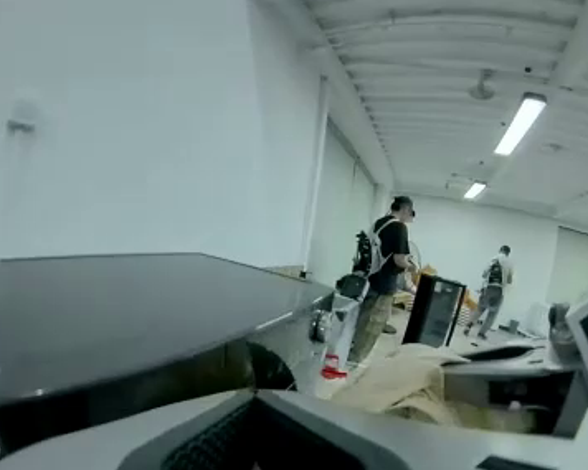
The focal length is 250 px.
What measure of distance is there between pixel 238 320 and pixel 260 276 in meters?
0.277

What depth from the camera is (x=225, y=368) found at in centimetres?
20.9

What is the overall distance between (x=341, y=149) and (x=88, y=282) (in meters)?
3.230

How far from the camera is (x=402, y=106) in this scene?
272.9 centimetres

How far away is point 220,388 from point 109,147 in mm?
858

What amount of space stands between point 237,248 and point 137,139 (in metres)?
0.768

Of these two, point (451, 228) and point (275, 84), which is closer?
point (275, 84)

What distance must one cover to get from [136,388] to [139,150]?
90.7 centimetres

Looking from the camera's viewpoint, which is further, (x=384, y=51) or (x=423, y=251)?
(x=423, y=251)

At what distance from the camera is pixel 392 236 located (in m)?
2.573

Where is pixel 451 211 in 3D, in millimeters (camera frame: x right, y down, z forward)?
(3407, -554, 5145)

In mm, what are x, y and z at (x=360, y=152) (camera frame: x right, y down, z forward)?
(1031, -1262, 3805)

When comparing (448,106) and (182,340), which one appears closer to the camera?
(182,340)

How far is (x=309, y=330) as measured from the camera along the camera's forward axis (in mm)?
386

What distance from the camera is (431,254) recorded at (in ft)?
17.228

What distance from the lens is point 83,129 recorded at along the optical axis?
599 millimetres

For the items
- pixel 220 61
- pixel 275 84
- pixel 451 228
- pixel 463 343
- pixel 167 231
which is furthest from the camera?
pixel 451 228

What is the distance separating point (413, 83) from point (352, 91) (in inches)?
24.31

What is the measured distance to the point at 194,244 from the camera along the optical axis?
3.546 ft

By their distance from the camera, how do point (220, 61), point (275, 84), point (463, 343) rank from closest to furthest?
point (220, 61)
point (275, 84)
point (463, 343)

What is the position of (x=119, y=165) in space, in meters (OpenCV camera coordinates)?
(-0.589, -0.260, 0.730)

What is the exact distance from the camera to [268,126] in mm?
1503

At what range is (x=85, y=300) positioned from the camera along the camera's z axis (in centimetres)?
20.8
